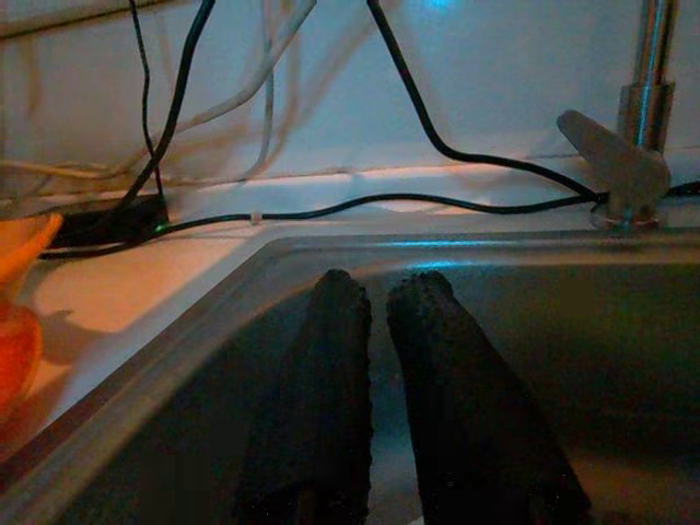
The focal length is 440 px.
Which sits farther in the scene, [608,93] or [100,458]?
[608,93]

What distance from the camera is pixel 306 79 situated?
371 millimetres

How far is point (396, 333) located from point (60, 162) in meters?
0.517

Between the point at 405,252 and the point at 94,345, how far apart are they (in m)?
0.202

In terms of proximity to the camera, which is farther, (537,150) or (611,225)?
(537,150)

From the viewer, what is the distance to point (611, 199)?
27.9 centimetres

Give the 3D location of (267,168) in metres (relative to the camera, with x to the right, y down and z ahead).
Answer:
(-0.078, -0.082, 0.413)

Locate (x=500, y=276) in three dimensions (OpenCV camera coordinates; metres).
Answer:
(0.098, 0.014, 0.280)

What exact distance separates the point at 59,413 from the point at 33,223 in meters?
0.105

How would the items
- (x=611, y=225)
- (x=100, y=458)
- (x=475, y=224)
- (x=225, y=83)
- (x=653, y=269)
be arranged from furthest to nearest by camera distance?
1. (x=225, y=83)
2. (x=475, y=224)
3. (x=611, y=225)
4. (x=653, y=269)
5. (x=100, y=458)

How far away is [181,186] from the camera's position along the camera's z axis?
0.443 meters

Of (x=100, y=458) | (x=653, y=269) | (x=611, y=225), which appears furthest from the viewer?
(x=611, y=225)

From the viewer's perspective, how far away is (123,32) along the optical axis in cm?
39.0

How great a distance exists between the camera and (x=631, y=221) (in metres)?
0.281

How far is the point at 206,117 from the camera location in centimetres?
34.5

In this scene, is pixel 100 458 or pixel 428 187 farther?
pixel 428 187

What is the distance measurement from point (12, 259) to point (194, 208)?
25.7 centimetres

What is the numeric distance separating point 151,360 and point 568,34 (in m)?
0.343

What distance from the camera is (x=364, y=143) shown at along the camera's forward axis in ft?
1.247

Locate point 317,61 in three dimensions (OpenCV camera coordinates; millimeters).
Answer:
(-26, -162, 363)

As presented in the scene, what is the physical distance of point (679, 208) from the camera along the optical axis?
0.299 m

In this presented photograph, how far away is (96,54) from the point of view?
40.7 centimetres

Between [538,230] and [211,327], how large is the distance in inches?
9.07
